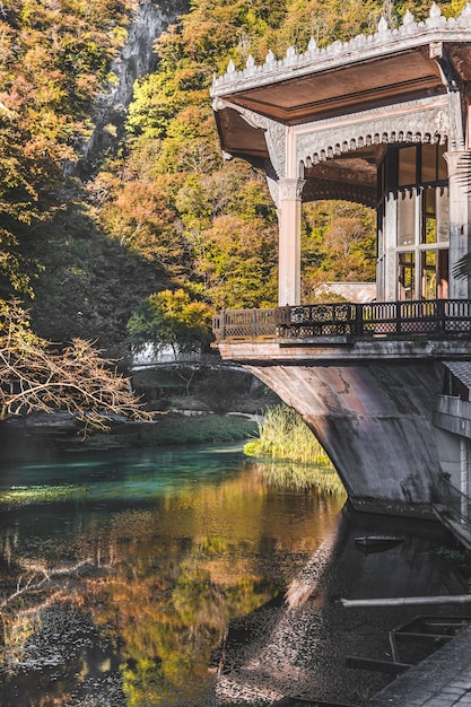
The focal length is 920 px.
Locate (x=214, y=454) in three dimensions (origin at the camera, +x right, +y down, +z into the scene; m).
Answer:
(-0.90, 4.26, 38.59)

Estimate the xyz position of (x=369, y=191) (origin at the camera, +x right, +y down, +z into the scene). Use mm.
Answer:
(4294, -5178, 29281)

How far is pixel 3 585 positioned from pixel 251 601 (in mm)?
4687

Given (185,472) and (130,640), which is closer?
(130,640)

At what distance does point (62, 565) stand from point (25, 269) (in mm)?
16643

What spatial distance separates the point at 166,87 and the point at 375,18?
16730 mm

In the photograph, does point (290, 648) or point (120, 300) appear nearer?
point (290, 648)

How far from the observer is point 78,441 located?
41.7 metres

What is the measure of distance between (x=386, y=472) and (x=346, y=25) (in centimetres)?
4595

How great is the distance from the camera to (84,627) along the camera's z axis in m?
14.0

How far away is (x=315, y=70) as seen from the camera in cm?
2022

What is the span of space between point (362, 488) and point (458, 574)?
5680 millimetres

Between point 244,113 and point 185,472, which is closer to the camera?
point 244,113

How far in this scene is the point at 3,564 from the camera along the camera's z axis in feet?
60.9

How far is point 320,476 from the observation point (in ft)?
102

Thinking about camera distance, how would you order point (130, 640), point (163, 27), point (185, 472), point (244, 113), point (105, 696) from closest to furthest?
point (105, 696) < point (130, 640) < point (244, 113) < point (185, 472) < point (163, 27)

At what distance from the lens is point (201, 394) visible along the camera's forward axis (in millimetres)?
55594

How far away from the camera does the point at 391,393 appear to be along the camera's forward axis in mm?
20781

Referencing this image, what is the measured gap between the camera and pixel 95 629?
1392 centimetres

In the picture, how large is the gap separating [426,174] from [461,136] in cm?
268

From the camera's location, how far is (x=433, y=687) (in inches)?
342

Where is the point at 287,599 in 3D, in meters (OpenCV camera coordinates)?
(0.90, 4.23, 15.79)

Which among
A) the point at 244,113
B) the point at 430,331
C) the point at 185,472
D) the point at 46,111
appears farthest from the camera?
the point at 46,111
